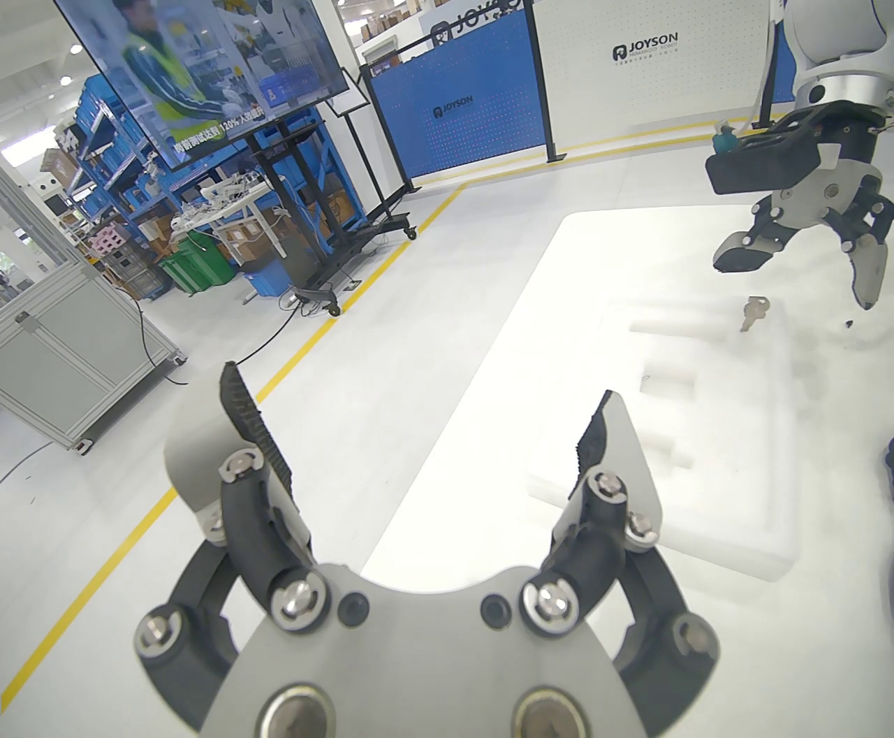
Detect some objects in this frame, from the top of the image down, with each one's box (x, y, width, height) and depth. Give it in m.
large flat screen tv: [55, 0, 291, 168]; 1.456 m
white partition panel: [534, 0, 234, 151]; 2.142 m
blue partition panel: [372, 10, 173, 167]; 2.660 m
blue storage rack: [68, 75, 298, 178]; 3.270 m
cardboard box: [308, 189, 48, 49]; 2.973 m
cardboard box: [139, 213, 40, 43]; 4.072 m
cardboard box: [222, 221, 50, 40]; 2.810 m
green plastic bin: [177, 231, 59, 54]; 3.527 m
green plastic bin: [159, 252, 53, 42]; 3.740 m
blue plastic bin: [245, 259, 46, 38]; 2.752 m
silver key: [740, 296, 30, 36]; 0.335 m
white foam tray: [526, 296, 273, 285]; 0.308 m

